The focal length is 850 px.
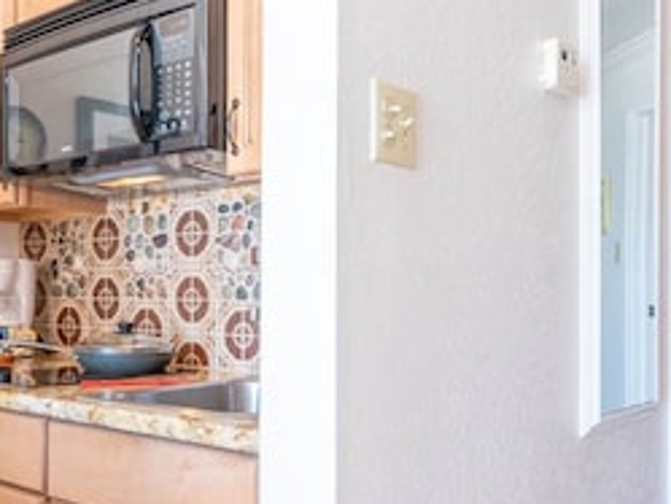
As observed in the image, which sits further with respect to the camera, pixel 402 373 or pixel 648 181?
pixel 648 181

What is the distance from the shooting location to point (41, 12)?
80.1 inches

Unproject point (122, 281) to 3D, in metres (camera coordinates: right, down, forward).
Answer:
(-0.61, 0.08, 2.36)

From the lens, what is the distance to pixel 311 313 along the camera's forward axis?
106 cm

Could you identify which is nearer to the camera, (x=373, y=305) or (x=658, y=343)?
(x=373, y=305)

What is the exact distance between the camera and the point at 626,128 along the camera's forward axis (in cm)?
186

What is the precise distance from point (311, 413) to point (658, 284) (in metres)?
1.22

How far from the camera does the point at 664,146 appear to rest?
204 cm

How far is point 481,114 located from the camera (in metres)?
1.37

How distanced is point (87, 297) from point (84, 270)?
0.08 m

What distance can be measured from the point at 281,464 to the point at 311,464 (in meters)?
0.05

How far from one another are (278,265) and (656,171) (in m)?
1.18

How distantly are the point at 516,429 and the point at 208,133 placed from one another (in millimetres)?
784

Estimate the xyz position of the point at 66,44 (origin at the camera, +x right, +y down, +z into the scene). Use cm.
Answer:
(-62, -47, 190)

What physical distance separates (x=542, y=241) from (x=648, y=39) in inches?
27.0

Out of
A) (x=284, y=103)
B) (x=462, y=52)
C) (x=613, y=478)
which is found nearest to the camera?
(x=284, y=103)

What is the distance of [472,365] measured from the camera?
132 centimetres

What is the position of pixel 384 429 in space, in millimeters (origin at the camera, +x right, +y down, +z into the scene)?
(59, 233, 1123)

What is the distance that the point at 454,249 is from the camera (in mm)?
1286

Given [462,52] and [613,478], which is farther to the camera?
[613,478]

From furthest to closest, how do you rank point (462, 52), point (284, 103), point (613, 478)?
point (613, 478) > point (462, 52) > point (284, 103)

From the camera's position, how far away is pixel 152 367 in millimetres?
1988

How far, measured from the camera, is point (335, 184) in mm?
1050
